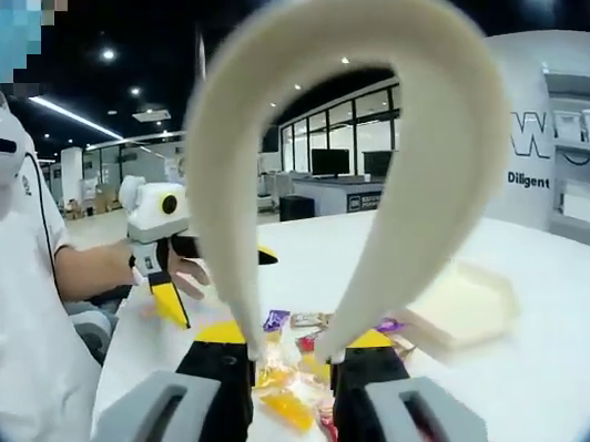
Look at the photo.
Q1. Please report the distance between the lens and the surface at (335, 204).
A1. 244.8 cm.

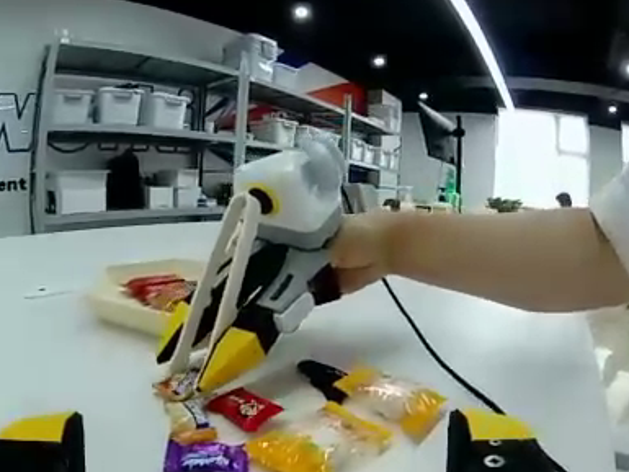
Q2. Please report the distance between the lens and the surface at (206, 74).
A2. 240.8 cm.

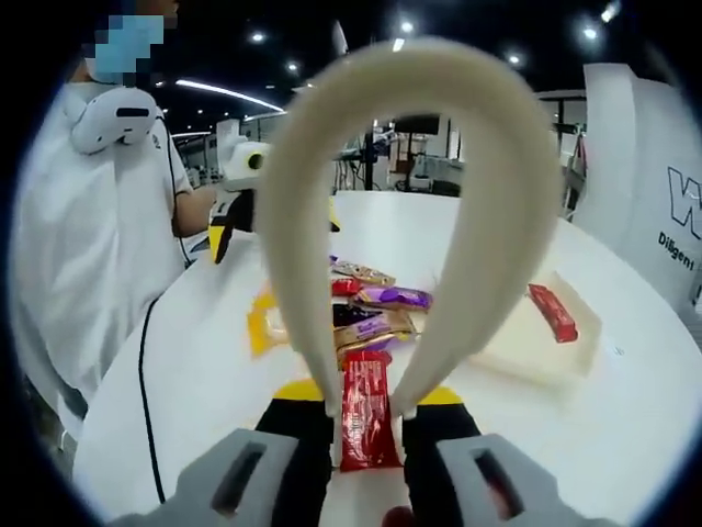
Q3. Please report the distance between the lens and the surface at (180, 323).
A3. 18.3 cm.

